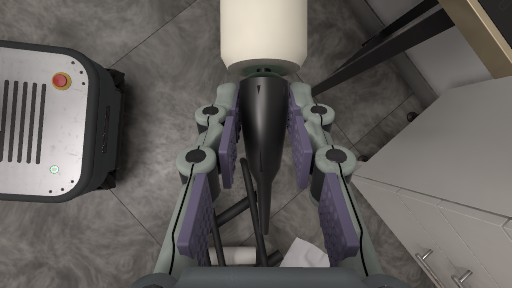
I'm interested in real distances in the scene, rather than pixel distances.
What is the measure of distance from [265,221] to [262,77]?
2.96 inches

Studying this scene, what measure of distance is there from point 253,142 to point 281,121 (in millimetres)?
18

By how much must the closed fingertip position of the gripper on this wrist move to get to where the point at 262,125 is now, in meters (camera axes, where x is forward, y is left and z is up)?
(-0.010, 0.001, -0.005)

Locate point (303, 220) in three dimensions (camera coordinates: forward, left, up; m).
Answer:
(1.007, -0.184, -0.297)

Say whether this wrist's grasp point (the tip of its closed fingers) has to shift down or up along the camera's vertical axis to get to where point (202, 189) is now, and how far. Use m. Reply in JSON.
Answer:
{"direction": "down", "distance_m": 0.030}

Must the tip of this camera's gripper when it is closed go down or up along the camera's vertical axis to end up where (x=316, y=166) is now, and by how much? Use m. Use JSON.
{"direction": "down", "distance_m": 0.023}

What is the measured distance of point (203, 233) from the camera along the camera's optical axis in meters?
0.085

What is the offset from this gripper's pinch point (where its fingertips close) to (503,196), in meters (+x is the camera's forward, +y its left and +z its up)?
(0.279, -0.395, -0.099)

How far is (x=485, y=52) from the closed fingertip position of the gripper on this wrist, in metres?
0.276

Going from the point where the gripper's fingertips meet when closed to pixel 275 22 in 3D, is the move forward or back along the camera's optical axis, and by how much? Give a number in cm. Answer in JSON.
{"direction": "back", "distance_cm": 2.2}

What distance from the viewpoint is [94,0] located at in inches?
35.99

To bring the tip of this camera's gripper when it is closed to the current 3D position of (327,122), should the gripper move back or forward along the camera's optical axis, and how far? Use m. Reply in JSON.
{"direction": "back", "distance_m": 0.022}

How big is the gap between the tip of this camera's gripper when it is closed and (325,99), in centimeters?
92.4

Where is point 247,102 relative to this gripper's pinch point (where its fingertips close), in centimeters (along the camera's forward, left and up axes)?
(-0.9, 0.9, 0.6)

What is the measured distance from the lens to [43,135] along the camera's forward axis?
67.4 cm

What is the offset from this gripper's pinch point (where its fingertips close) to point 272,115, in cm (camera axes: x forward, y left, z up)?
(-1.0, -0.4, 0.0)

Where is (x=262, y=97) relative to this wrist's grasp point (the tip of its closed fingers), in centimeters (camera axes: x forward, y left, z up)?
(-1.2, 0.1, 0.8)

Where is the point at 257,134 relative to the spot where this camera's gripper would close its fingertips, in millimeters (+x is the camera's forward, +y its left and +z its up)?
(-9, 4, -10)

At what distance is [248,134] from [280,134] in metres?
0.016

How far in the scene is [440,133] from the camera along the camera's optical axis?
0.702 meters
